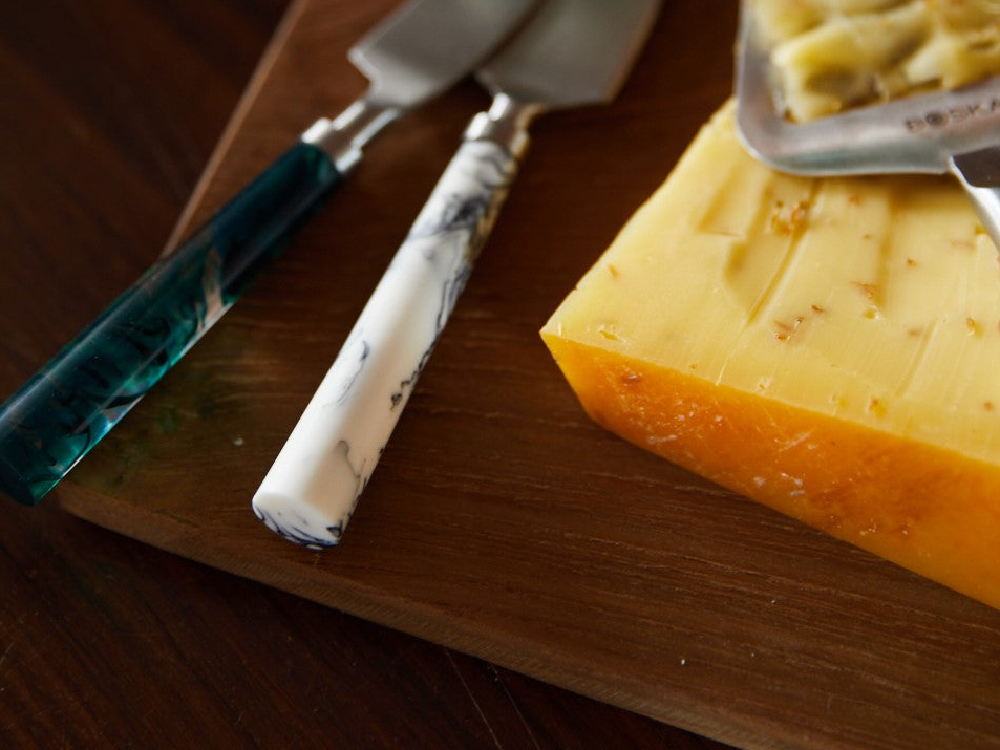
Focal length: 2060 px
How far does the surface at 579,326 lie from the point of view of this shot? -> 35.8 centimetres
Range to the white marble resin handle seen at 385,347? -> 36.0 centimetres
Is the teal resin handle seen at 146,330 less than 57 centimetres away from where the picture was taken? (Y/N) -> Y
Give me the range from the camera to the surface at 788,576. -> 36.1 centimetres
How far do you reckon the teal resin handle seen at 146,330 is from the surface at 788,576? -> 12.0 centimetres
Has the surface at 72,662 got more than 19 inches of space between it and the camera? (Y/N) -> N
